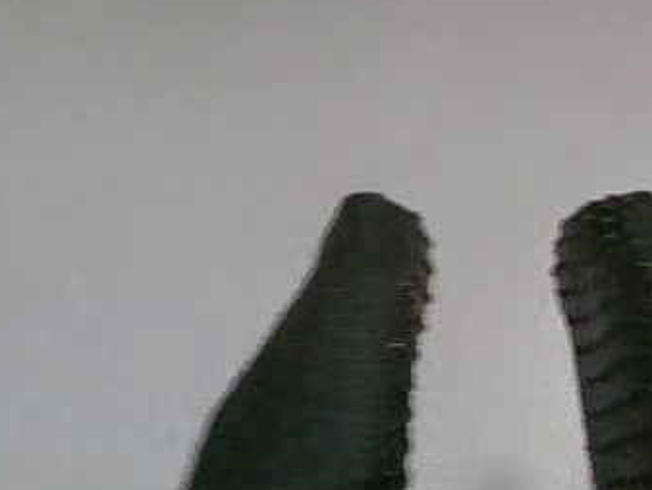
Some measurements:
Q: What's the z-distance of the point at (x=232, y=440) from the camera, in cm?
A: 6.4 cm
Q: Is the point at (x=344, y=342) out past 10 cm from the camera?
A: No
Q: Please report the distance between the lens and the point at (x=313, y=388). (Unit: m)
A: 0.065 m
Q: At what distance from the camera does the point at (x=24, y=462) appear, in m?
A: 0.230 m
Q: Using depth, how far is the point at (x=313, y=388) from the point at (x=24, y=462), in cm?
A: 18.8 cm
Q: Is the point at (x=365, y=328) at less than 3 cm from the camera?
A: No
